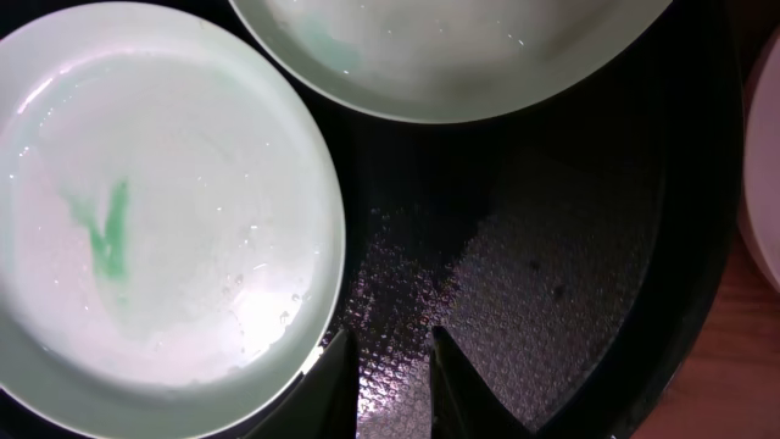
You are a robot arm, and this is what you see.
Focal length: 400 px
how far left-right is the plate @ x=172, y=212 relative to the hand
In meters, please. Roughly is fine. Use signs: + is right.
-0.10
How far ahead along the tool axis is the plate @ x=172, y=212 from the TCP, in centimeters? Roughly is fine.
9
